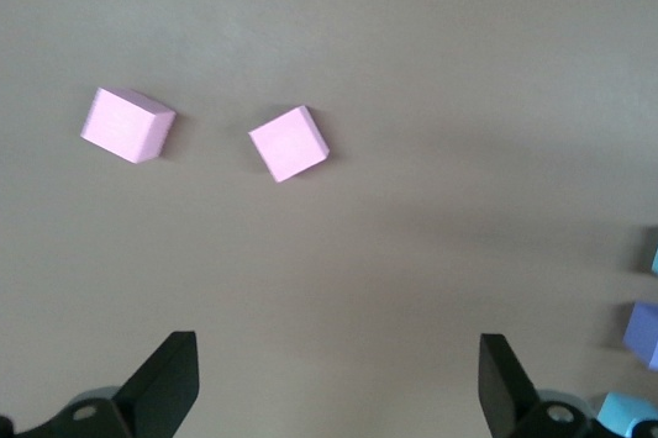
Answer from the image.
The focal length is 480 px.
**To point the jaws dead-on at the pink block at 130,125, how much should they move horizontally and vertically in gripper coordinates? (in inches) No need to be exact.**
10 inches left, 4 inches up

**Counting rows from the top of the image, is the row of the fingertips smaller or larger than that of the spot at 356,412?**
smaller

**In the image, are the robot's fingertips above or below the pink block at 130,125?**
below

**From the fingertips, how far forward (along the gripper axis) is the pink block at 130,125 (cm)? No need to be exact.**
approx. 36 centimetres

